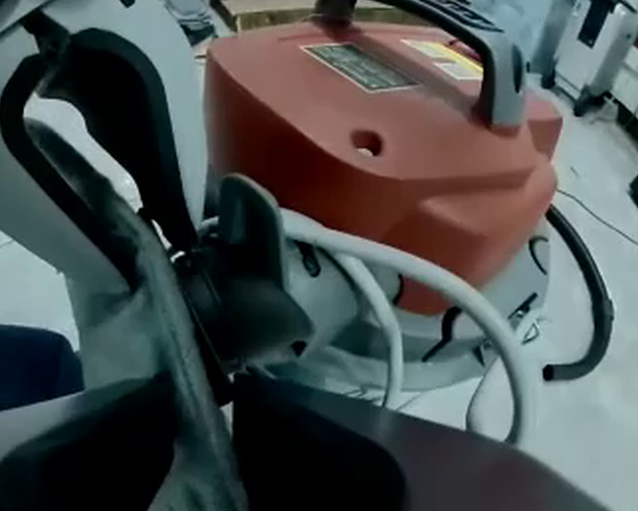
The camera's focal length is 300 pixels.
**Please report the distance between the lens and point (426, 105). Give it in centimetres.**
13.7 cm.

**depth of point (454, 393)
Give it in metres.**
0.516 m.

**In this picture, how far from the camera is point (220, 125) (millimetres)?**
133 mm.

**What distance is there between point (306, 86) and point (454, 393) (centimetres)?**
55.3 cm.

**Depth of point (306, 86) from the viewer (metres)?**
0.125 m.

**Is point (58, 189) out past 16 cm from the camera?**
No.

